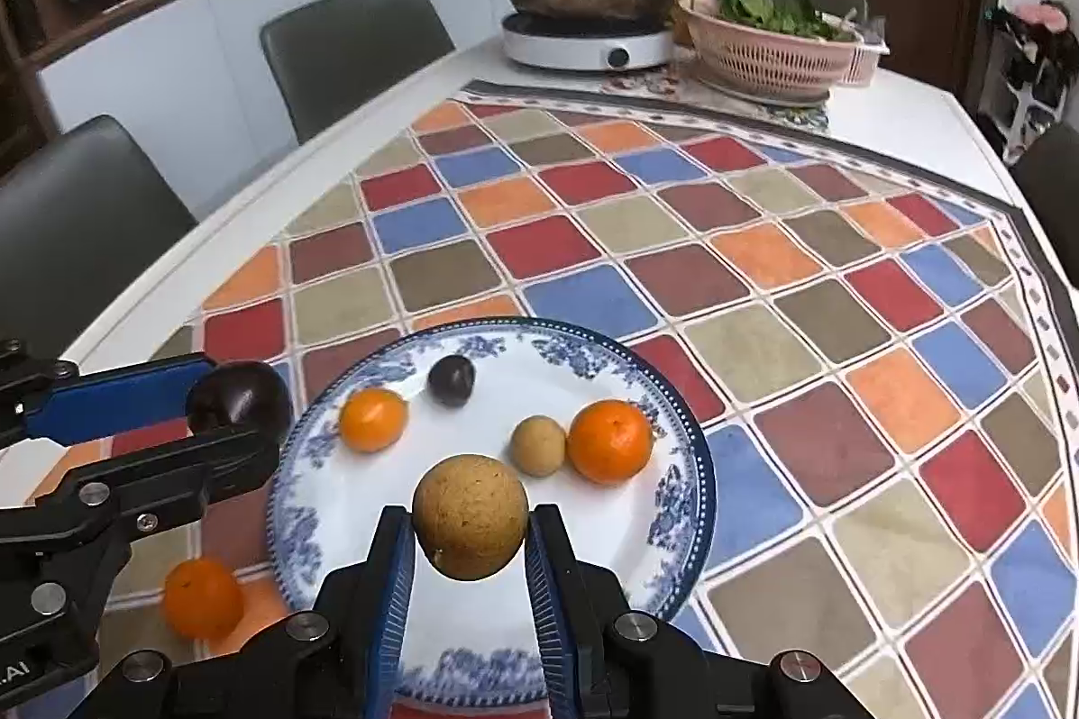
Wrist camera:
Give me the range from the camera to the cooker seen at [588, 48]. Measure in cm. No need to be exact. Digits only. 59
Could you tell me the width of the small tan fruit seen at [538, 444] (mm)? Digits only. 27
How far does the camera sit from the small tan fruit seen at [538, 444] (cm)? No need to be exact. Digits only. 26
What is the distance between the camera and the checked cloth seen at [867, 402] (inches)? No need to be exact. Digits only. 10
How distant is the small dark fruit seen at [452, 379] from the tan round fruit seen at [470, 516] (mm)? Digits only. 191
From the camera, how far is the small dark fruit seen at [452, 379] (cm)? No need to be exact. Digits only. 29
